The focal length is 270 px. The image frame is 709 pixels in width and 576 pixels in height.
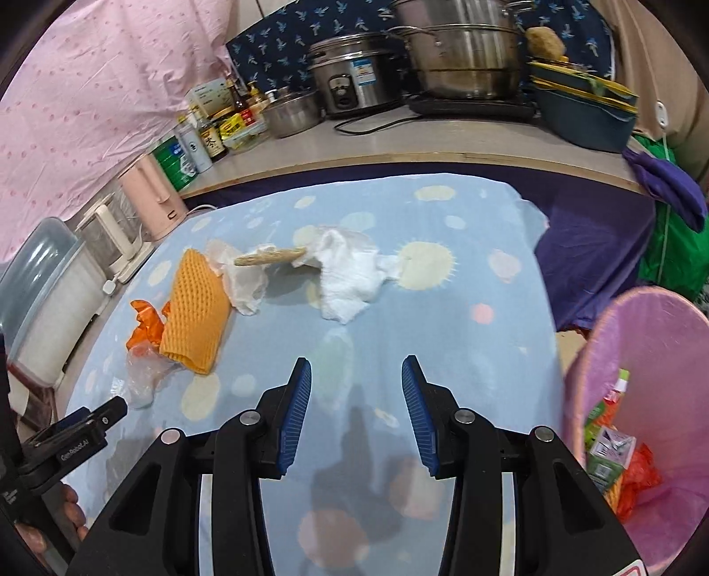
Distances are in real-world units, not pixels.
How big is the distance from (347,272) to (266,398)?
0.16 meters

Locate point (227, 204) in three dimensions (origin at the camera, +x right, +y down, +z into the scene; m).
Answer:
(-0.338, -0.246, 0.637)

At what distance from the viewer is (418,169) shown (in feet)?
1.29

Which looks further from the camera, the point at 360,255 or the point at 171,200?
the point at 171,200

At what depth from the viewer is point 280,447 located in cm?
7.0

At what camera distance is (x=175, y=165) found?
67.7 cm

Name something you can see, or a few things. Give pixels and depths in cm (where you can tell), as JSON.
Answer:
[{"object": "white tissue", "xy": [350, 277], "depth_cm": 23.4}, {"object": "pink bin", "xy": [665, 399]}, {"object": "counter", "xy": [465, 355], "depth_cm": 19.2}]

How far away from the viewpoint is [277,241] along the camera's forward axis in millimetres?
349

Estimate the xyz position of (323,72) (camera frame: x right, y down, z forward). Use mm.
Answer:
(-90, -618, 560)

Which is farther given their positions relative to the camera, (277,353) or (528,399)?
(277,353)

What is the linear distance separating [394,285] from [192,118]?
1.11 metres

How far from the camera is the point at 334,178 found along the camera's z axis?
0.46 meters

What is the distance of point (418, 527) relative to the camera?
0.12 m

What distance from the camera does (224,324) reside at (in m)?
0.26

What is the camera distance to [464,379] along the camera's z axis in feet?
0.59

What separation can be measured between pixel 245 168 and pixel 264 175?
0.418 feet

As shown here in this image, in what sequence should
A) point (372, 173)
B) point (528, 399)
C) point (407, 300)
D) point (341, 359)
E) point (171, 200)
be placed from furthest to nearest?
point (171, 200) > point (372, 173) > point (407, 300) > point (341, 359) > point (528, 399)

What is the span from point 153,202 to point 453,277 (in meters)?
0.77
